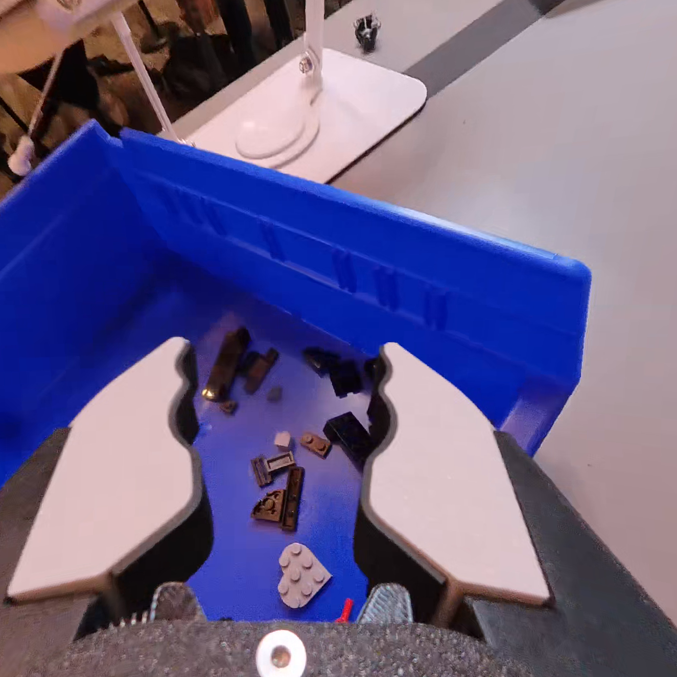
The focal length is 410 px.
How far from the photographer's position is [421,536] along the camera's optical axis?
0.07 metres

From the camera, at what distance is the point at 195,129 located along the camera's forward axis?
41.4cm

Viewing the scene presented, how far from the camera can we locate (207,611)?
184 mm

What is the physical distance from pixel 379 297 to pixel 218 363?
11.5 cm

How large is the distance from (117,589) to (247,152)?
14.15 inches

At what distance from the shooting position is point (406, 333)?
204 millimetres

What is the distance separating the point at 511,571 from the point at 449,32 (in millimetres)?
455

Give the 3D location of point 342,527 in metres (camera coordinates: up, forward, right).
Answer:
(-0.093, 0.196, 0.001)

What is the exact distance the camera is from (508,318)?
159 millimetres

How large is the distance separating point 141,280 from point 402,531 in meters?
0.30

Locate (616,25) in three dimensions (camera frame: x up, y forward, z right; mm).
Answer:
(226, 352, 199)

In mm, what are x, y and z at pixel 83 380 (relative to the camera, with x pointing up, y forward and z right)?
(-31, 273, -184)

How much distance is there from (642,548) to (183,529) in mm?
194

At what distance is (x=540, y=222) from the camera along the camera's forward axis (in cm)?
27.3

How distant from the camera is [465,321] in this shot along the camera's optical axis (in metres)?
0.17

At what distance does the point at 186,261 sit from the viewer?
0.31m

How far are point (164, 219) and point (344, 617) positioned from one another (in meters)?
0.26

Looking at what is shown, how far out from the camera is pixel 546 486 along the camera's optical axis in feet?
0.26
